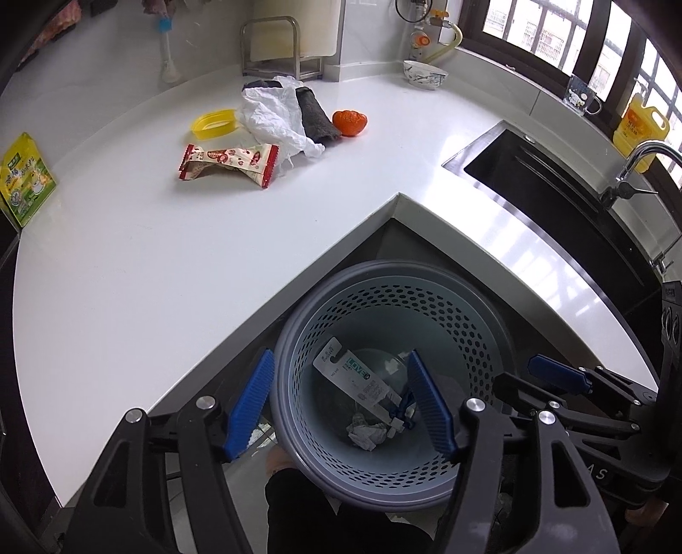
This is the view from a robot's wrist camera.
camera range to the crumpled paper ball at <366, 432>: 37.9 centimetres.
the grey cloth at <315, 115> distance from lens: 26.9 centimetres.
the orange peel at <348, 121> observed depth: 28.3 centimetres.
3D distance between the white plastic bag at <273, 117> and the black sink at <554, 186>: 62.8 centimetres.
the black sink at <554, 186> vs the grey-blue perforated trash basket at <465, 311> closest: The grey-blue perforated trash basket.
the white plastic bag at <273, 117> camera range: 26.0 centimetres.
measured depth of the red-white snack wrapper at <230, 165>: 22.0 centimetres.
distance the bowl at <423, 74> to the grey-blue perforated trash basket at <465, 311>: 55.9 centimetres.
